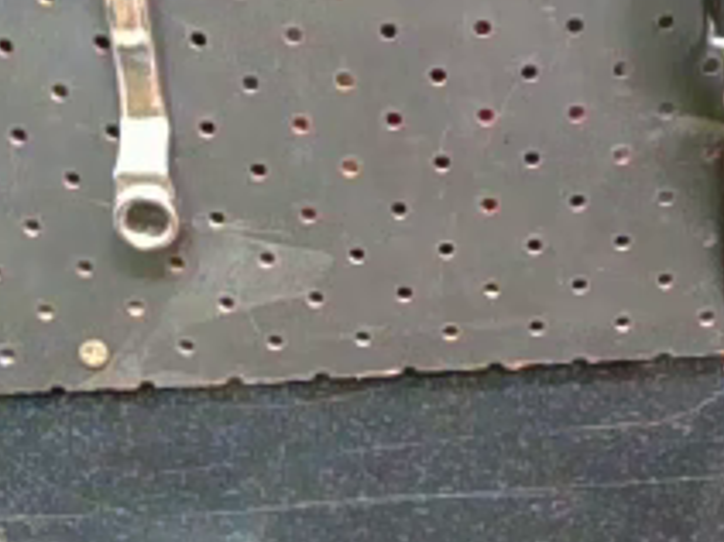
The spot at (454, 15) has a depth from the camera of 302 millimeters.
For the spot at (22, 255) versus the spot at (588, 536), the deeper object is the spot at (22, 255).
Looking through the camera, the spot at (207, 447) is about 326 millimeters away.
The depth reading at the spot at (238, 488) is 311 millimeters.
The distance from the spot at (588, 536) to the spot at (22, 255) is 177 millimeters.
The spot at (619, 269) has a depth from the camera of 326 millimeters.
